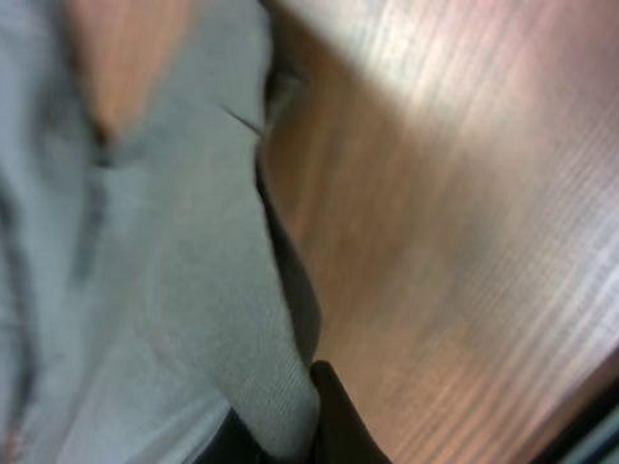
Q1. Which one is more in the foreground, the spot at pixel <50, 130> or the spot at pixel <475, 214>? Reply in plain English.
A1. In the comparison between the spot at pixel <50, 130> and the spot at pixel <475, 214>, the closer to the camera is the spot at pixel <475, 214>.

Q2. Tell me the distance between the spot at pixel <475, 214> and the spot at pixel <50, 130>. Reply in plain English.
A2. From the spot at pixel <475, 214> to the spot at pixel <50, 130> it is 0.307 m.

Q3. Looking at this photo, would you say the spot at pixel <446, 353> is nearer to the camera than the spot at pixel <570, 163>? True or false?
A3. False.

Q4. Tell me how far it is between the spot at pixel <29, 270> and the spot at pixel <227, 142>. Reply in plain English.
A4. A string stretched from the spot at pixel <29, 270> to the spot at pixel <227, 142> would measure 0.238 m.

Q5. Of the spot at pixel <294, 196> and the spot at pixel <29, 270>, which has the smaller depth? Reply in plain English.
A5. Comparing the spot at pixel <294, 196> with the spot at pixel <29, 270>, the nearer to the camera is the spot at pixel <294, 196>.

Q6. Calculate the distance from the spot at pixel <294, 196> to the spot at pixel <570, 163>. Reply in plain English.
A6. Between the spot at pixel <294, 196> and the spot at pixel <570, 163>, the distance is 0.149 m.

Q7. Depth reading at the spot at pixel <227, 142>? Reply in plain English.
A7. The picture puts the spot at pixel <227, 142> at a depth of 0.268 m.

